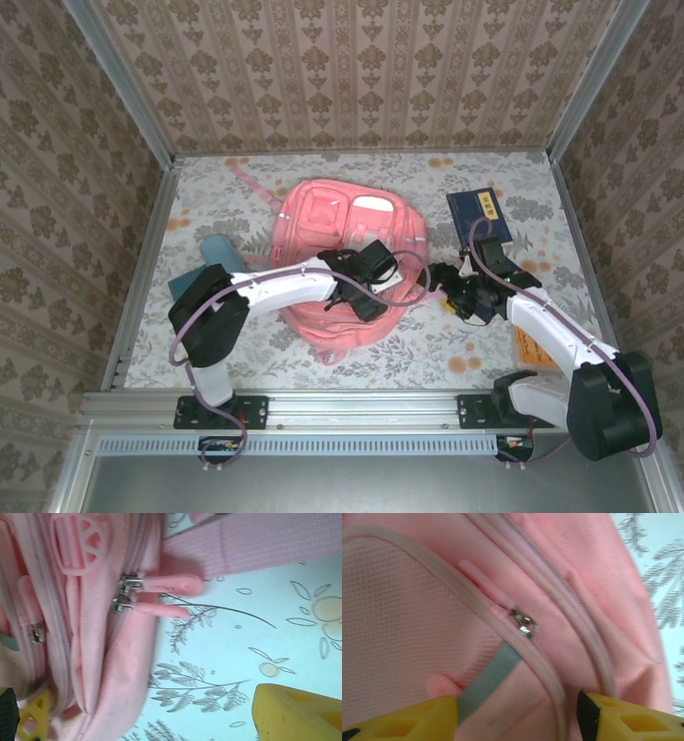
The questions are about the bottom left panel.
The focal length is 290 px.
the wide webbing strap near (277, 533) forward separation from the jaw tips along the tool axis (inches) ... 2.1
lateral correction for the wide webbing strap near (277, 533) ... right
